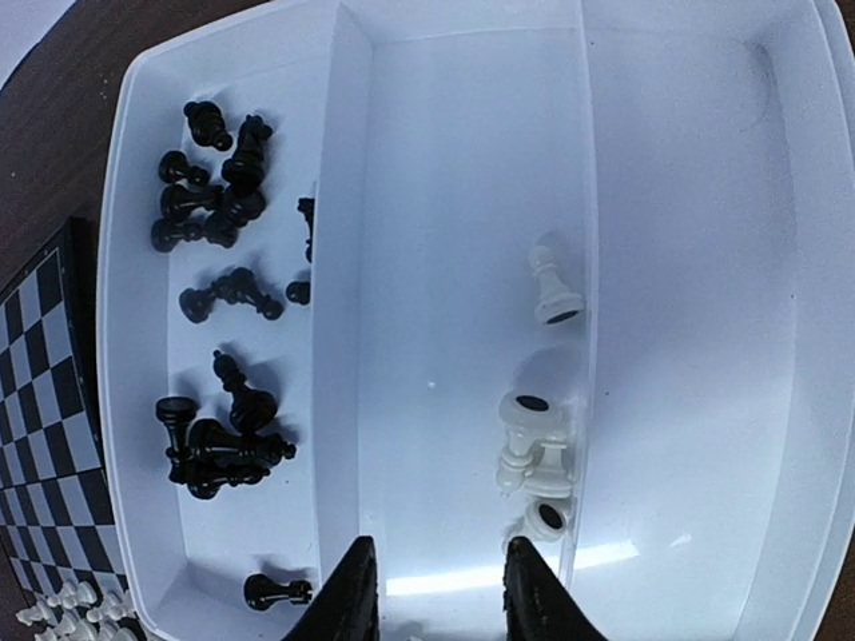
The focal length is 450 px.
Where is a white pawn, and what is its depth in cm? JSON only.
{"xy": [559, 306], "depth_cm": 13.1}
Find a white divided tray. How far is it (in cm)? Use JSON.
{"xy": [452, 130], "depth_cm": 15.2}
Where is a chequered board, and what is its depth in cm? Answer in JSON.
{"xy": [63, 477], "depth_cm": 20.2}
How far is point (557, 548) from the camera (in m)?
0.142
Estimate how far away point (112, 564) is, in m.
0.192
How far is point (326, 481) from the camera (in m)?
0.141
